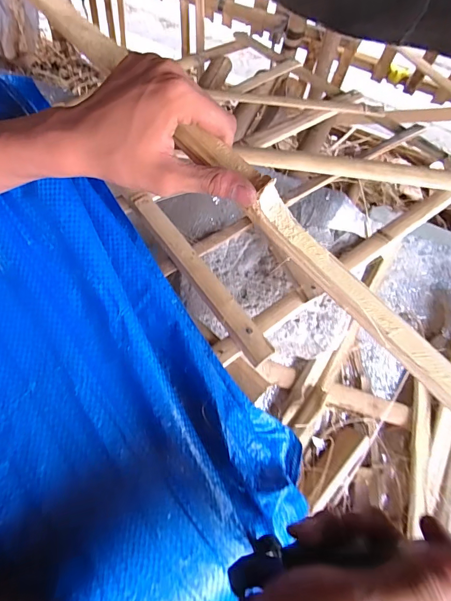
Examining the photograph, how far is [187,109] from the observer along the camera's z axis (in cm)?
23.1

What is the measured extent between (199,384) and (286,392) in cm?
21.1

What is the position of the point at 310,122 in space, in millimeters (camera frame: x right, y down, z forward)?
(129, -284, 581)

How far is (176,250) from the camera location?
1.360 feet

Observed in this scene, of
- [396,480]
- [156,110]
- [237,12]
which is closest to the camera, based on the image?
[156,110]

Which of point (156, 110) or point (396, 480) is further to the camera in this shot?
point (396, 480)

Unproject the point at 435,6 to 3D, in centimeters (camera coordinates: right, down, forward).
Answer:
(35.1, -50.4, 63.0)

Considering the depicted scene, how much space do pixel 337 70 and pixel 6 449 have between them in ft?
3.863

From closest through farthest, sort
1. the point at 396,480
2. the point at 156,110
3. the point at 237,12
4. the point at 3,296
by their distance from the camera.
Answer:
the point at 156,110, the point at 3,296, the point at 396,480, the point at 237,12

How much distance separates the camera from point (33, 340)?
0.296 m

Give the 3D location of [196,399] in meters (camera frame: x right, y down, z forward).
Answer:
(-0.028, 0.082, 0.331)

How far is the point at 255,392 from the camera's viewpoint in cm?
37.2

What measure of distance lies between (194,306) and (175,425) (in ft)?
0.500

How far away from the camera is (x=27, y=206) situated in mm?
291

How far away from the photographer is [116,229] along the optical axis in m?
0.331

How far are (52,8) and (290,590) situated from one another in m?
0.452

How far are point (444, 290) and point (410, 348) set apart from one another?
0.419 metres

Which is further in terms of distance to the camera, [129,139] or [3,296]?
[3,296]

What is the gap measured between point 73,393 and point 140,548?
126mm

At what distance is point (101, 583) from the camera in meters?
0.293

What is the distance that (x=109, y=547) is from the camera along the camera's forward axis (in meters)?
0.294

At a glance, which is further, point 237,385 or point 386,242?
point 386,242

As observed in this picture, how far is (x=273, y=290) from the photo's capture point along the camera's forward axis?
0.439 metres
